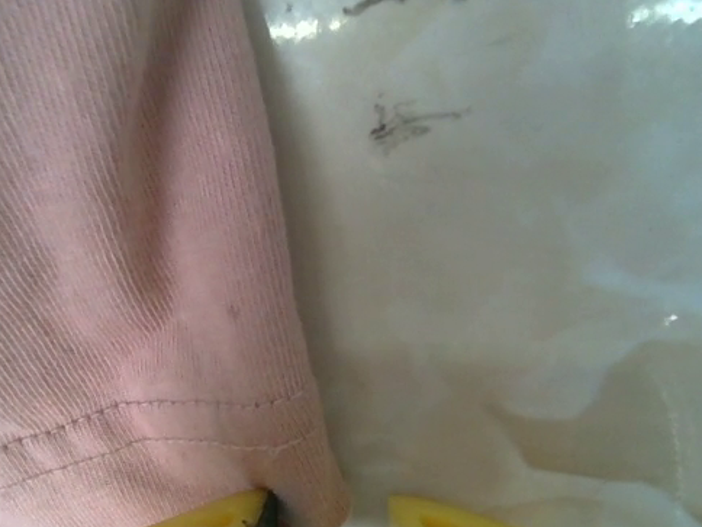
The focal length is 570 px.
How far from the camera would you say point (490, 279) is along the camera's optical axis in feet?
0.230

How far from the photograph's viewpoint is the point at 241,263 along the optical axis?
2.93 inches

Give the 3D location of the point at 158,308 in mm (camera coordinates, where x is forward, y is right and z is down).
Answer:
(82, -28, 7)

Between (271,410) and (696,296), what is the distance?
56 mm

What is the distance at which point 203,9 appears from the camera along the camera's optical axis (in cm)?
6.4

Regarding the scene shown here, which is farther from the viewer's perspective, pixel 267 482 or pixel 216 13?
pixel 267 482

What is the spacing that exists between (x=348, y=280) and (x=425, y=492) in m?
0.036

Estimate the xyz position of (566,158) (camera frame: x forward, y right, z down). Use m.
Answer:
(0.064, 0.023, -0.011)

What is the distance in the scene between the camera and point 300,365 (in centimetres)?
7.9

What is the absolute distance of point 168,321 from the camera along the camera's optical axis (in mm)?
82

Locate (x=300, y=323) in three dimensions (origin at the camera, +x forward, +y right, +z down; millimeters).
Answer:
(77, -7, 8)

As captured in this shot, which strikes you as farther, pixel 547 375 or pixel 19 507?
pixel 19 507

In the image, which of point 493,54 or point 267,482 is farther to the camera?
point 267,482

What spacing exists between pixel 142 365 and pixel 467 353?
4.9 cm

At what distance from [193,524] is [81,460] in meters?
0.031

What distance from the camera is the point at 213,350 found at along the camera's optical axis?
0.264 ft

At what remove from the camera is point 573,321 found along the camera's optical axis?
0.230ft

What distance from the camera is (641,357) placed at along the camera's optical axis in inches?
2.76

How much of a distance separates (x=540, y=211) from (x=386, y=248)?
0.060 ft

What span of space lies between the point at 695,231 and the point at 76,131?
0.239ft

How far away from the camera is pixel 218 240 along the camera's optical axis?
7.4 cm
